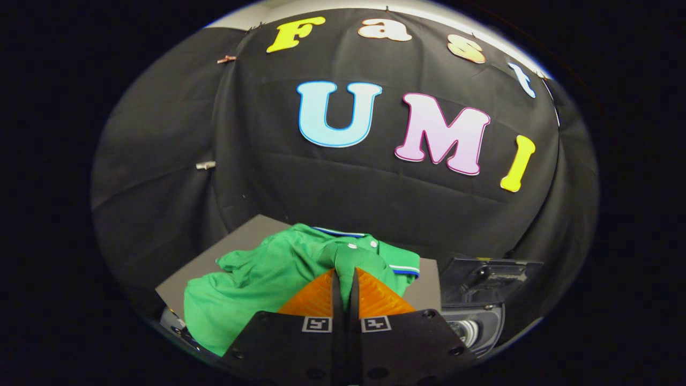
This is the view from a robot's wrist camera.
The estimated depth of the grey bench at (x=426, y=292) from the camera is 208 millimetres.
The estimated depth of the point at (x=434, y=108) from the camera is 503 millimetres.
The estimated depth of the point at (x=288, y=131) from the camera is 657 millimetres.
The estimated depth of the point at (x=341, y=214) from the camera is 784 millimetres.
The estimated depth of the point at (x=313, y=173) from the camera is 724 millimetres.
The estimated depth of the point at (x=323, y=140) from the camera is 649 millimetres.
